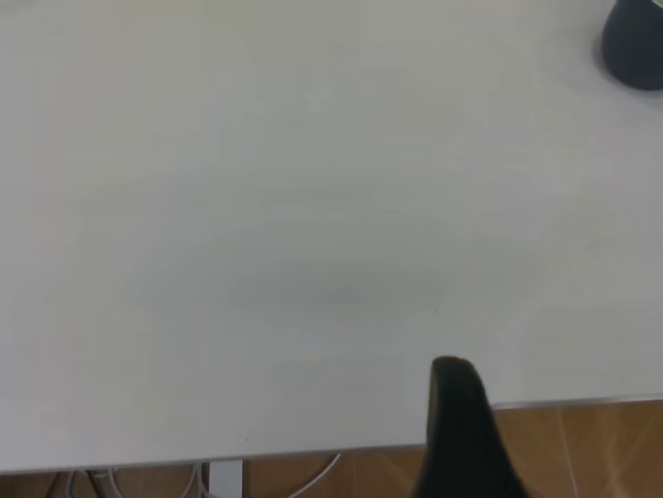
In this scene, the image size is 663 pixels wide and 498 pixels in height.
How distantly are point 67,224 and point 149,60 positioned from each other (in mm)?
180

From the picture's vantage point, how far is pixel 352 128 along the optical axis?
56.4 centimetres

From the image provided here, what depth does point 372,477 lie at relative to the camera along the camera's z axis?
1.375 meters

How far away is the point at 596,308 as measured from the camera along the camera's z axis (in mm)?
488

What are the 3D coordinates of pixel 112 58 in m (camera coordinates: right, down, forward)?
(-0.211, -0.185, 0.599)

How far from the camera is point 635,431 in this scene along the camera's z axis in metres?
1.433

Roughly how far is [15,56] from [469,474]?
25.39 inches

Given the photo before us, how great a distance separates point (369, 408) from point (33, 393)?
0.242 m

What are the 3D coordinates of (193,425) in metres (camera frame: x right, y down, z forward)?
(-0.102, 0.119, 0.450)

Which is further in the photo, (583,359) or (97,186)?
(97,186)

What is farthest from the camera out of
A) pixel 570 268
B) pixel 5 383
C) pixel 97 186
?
pixel 97 186

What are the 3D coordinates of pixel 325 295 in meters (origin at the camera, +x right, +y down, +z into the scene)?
(-0.010, 0.030, 0.494)

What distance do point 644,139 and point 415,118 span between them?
0.199 metres

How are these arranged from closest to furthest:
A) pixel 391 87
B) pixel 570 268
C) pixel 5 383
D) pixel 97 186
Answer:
pixel 5 383, pixel 570 268, pixel 97 186, pixel 391 87

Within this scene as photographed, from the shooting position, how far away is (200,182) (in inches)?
21.23

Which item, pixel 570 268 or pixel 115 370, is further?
pixel 570 268

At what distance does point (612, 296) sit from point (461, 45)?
0.274 m

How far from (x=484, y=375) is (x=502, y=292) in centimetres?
6.9

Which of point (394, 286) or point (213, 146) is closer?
point (394, 286)

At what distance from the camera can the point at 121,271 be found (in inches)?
19.79

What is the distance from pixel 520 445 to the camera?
4.660 ft

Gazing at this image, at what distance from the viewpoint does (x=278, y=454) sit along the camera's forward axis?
1.449ft

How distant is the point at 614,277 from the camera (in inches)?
19.68
